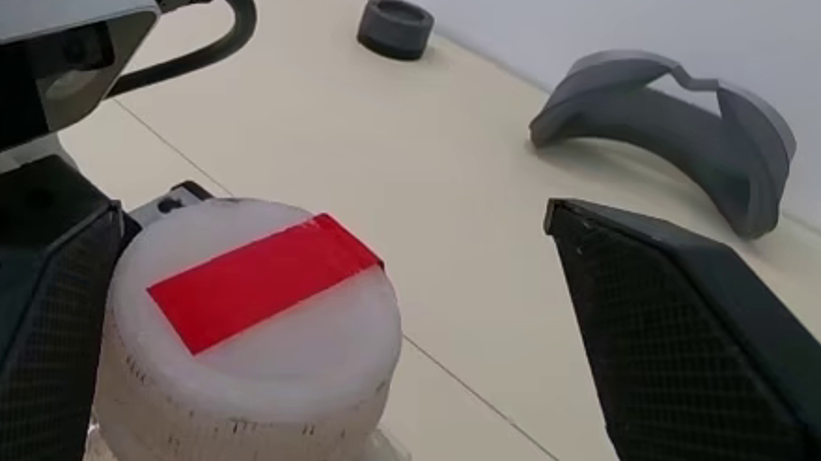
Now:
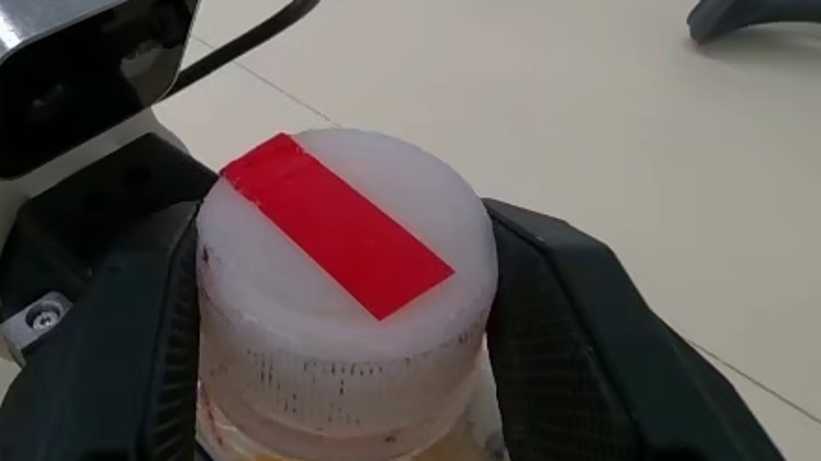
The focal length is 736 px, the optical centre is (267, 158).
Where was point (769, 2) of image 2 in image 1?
[597, 121]
